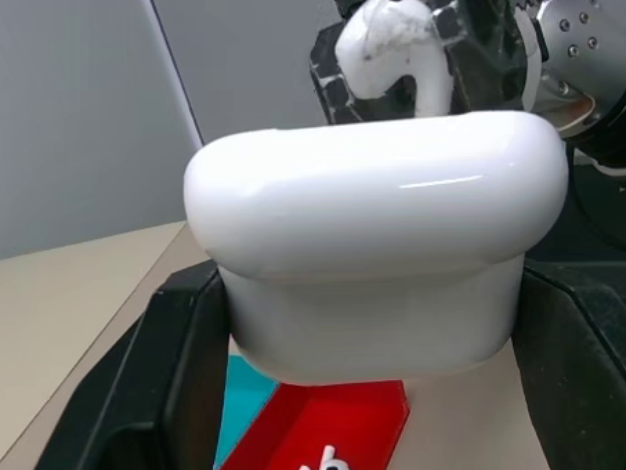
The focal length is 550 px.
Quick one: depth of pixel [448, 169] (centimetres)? Estimated at 7.0 cm.
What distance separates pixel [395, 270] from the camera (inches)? It's 3.0 in away.
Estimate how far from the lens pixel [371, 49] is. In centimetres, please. It's about 9.1 cm away.
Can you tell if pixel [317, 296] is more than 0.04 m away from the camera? yes
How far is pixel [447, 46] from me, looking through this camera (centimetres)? Close to 8.9 cm.
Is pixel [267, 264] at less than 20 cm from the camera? yes
